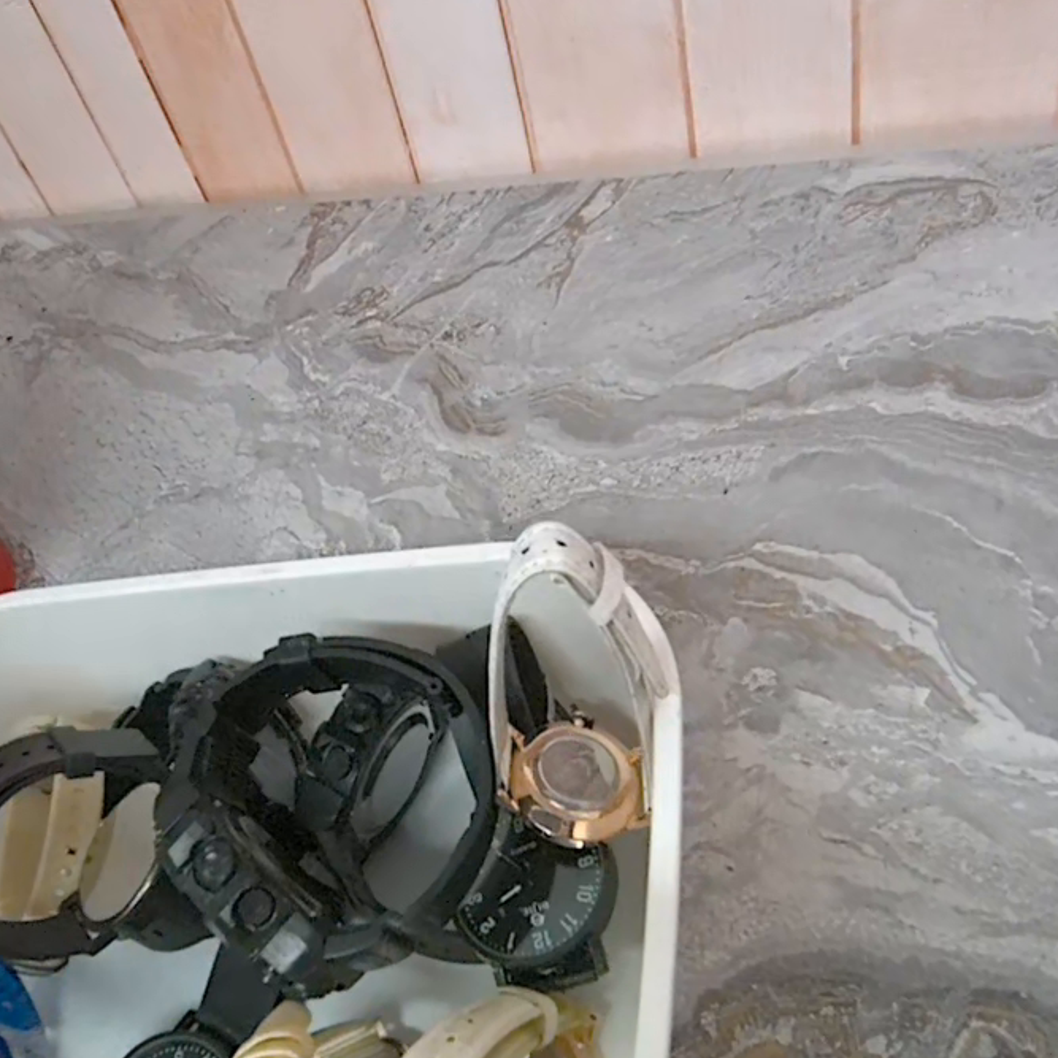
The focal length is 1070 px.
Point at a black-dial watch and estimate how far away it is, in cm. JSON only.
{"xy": [541, 903], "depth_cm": 24.7}
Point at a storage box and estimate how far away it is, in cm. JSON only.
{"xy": [45, 651], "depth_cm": 33.0}
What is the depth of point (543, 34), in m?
0.455
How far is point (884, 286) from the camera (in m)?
0.379
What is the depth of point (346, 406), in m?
0.438
